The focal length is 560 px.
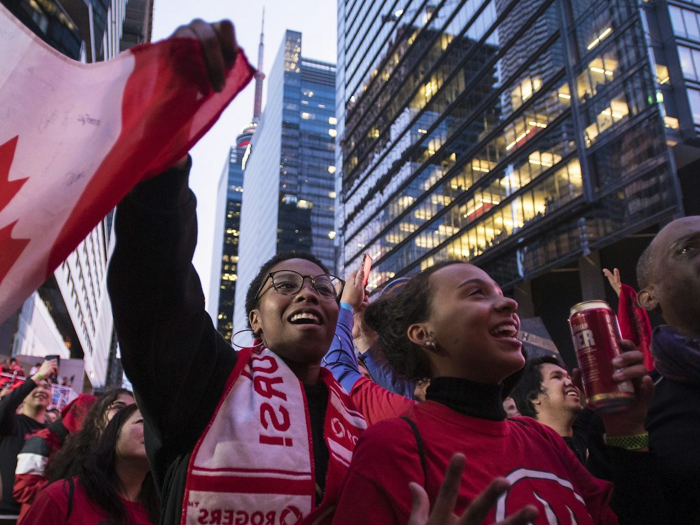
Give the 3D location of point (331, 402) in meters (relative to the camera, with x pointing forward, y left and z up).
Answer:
(1.90, 0.07, -0.48)

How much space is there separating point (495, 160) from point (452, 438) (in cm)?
4460

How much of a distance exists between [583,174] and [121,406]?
33.0 m

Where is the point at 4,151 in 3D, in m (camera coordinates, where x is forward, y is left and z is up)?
(1.45, 0.96, 0.31)

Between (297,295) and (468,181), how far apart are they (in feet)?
154

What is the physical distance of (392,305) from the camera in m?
2.26

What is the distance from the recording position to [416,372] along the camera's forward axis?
206 centimetres

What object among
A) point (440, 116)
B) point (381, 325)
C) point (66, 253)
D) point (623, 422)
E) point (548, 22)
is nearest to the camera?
point (66, 253)

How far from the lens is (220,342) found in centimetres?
179

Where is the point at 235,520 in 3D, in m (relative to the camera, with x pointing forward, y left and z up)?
(1.46, 0.31, -0.70)

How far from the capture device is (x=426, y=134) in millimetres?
54109

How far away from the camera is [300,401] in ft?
5.78

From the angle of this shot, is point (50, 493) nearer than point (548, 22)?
Yes

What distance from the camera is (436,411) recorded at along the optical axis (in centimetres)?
166

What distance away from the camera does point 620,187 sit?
97.7ft

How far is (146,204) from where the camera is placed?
145cm

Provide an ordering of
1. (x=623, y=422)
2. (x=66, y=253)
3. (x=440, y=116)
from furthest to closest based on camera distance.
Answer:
(x=440, y=116) > (x=623, y=422) > (x=66, y=253)

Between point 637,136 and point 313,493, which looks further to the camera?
point 637,136

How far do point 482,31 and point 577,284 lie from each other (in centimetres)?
2435

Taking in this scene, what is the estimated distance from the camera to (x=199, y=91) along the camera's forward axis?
1417 mm

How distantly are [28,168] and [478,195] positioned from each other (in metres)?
45.7

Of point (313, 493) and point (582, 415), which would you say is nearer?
point (313, 493)

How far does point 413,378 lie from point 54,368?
404cm
